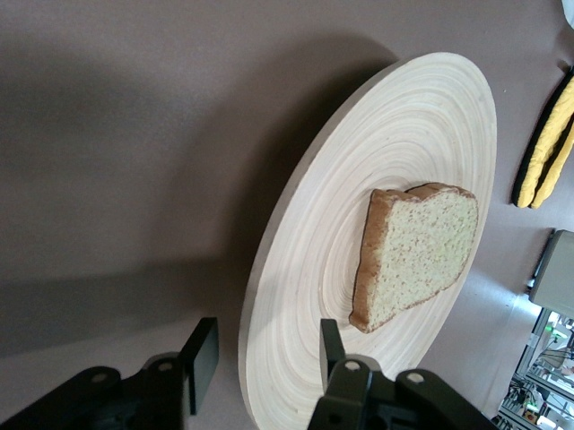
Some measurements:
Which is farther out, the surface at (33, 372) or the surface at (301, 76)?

The surface at (301, 76)

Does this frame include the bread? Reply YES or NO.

YES

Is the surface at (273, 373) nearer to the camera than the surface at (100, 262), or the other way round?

The surface at (100, 262)

